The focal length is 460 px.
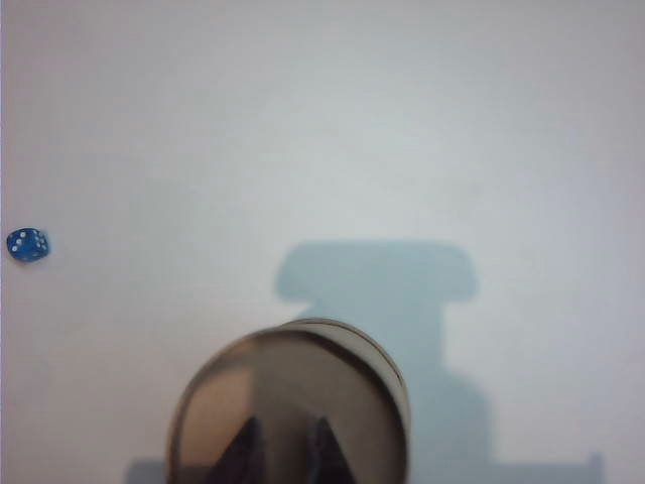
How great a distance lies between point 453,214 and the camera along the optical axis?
20.7cm

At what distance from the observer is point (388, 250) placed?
0.669 feet

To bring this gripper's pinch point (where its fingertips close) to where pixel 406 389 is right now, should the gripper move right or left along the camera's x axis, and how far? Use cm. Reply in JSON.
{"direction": "right", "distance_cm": 4.1}

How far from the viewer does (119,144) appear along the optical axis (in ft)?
0.729

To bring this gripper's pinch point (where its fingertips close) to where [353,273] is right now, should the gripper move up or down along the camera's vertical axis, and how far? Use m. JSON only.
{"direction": "up", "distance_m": 0.023}

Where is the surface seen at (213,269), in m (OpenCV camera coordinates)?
(-0.052, 0.013, 0.205)

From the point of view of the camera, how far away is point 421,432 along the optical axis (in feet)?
0.608

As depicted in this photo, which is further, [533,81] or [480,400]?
[533,81]

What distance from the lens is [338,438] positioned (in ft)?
0.327

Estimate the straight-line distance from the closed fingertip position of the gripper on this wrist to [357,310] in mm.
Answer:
105

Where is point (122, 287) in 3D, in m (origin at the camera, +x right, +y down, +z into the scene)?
(-0.092, 0.021, 0.205)

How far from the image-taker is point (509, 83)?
221 millimetres

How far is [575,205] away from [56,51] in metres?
0.265

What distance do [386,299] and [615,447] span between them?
10.6cm

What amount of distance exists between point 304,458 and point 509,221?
0.147 metres

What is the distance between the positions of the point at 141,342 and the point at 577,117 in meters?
0.223

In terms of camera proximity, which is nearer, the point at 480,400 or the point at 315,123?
the point at 480,400

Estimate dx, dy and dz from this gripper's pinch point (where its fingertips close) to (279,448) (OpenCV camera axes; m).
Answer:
(-0.002, 0.008, 0.004)

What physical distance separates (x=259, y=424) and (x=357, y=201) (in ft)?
0.421

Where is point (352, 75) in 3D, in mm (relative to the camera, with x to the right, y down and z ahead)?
(12, -81, 226)

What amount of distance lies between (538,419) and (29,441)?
0.209m

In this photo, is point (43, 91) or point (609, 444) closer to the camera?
point (609, 444)

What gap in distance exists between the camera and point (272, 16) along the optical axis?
236 millimetres

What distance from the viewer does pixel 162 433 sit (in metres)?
0.189

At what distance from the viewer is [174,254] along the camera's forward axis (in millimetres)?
208
